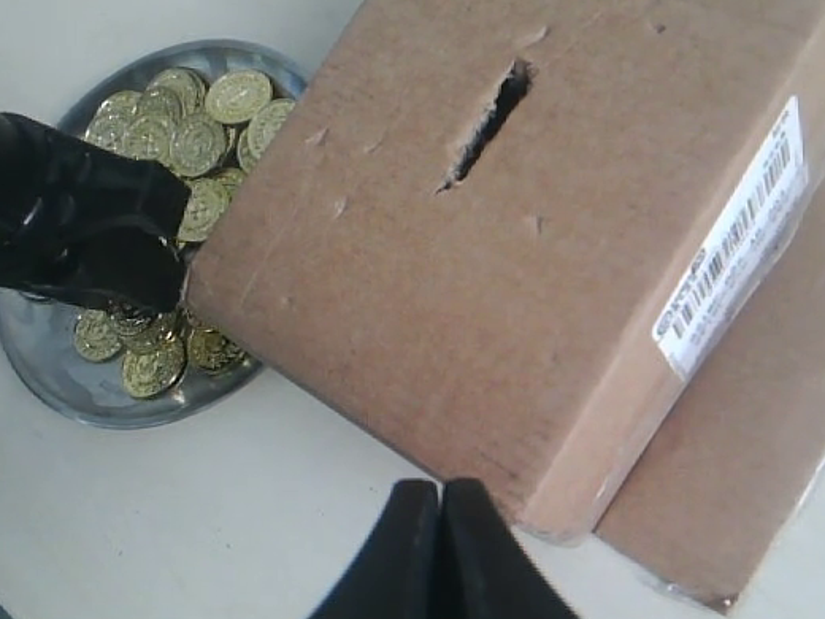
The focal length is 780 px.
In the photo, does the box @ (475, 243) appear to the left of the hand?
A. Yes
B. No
B
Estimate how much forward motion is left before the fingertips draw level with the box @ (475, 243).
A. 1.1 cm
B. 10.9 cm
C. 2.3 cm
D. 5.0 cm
B
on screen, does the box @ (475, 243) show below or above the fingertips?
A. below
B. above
B
